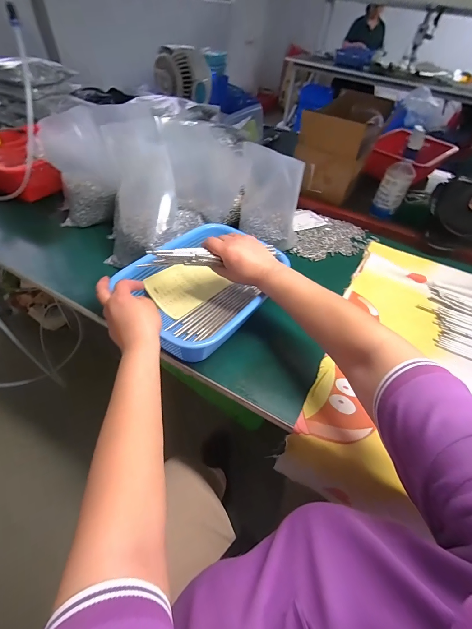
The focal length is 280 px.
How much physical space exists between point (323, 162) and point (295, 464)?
2.394 feet

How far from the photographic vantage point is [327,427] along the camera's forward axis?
391 mm

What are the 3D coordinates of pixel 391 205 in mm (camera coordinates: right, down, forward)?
(416, -289, 755)

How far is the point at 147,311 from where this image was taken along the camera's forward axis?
0.373 m

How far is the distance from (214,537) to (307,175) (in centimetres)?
87.3

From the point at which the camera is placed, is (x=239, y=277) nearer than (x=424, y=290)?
Yes

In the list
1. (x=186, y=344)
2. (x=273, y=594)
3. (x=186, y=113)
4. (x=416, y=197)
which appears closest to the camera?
(x=273, y=594)

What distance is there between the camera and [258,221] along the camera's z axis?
1.958 ft

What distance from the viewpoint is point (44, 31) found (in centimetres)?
104.7

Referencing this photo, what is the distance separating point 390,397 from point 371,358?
2.05 inches

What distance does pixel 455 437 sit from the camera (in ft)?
0.685

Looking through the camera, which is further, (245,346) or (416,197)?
(416,197)

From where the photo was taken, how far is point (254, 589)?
0.233m

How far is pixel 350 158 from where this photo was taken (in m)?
0.719

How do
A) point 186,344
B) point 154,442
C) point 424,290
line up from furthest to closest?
1. point 424,290
2. point 186,344
3. point 154,442

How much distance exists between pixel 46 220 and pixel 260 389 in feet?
2.224

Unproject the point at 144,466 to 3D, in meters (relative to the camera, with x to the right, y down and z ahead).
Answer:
(-0.083, 0.138, 0.258)

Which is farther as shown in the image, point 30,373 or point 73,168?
point 30,373

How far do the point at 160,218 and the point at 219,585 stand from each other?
0.504m

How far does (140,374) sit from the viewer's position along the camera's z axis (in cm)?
31.7

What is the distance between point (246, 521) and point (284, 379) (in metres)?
0.743

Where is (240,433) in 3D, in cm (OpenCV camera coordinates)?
(1.5, 42.9, 101.7)

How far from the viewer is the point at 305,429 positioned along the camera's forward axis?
0.386 metres
